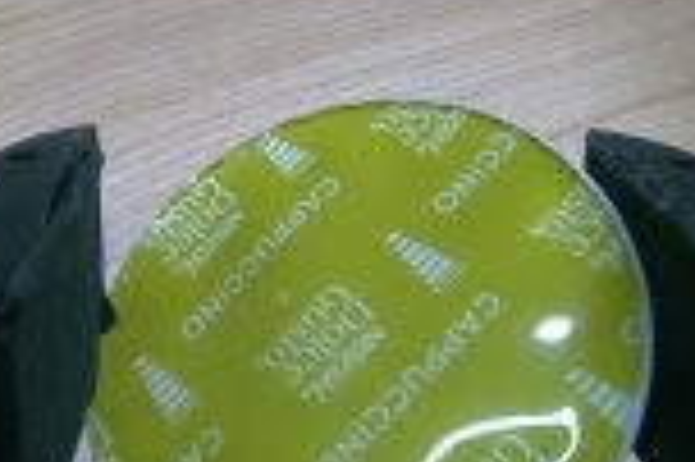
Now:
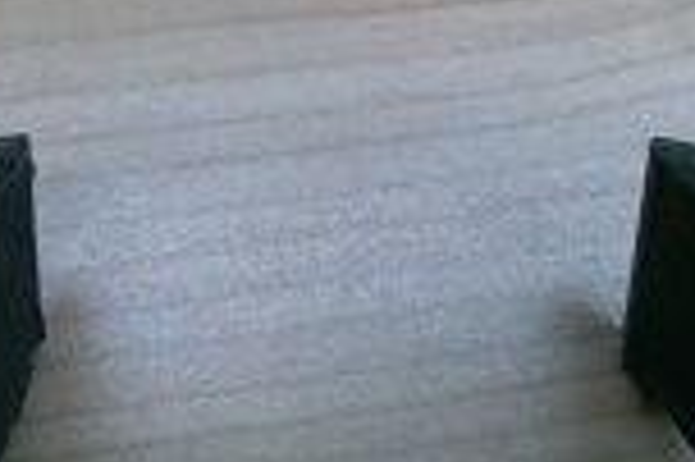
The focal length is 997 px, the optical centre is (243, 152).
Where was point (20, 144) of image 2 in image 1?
on the gripper
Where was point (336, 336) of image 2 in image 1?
out of view
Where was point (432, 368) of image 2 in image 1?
out of view
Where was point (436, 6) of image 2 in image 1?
out of view
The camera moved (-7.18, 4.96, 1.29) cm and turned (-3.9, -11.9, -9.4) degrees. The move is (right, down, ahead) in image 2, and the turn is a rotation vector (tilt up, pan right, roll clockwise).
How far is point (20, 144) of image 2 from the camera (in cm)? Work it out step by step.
Same point in image 1: it moves with the camera, so can't triangulate
Depth by eye ≈ 9.4 cm
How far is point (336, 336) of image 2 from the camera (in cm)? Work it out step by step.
Same point in image 1: out of view, so can't triangulate
Depth by eye ≈ 10.9 cm
